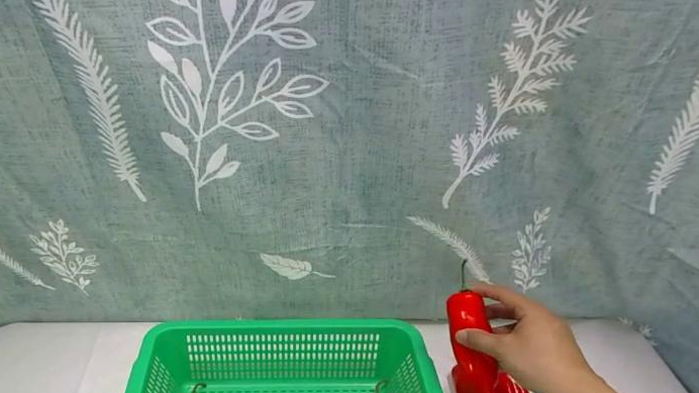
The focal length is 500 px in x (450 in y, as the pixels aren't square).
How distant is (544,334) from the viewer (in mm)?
465

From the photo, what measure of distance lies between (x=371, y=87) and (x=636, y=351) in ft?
1.998

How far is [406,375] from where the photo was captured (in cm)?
60.3

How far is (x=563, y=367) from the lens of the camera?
1.432 feet

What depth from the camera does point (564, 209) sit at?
66.9 cm

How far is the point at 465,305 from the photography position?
0.551 meters

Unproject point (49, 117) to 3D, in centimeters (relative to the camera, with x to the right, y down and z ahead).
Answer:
(-30.8, -9.1, 49.5)

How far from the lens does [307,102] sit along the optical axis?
1.735ft

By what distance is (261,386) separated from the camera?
0.640 m

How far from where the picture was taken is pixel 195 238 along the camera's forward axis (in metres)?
0.619

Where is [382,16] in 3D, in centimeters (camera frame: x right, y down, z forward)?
(2.6, -16.9, 45.6)

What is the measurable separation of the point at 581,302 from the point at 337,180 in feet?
1.507

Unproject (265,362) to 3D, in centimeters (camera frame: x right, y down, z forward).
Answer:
(-11.3, 25.0, 64.6)

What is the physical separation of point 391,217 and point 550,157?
19.4cm

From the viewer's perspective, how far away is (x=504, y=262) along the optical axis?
67.1 centimetres
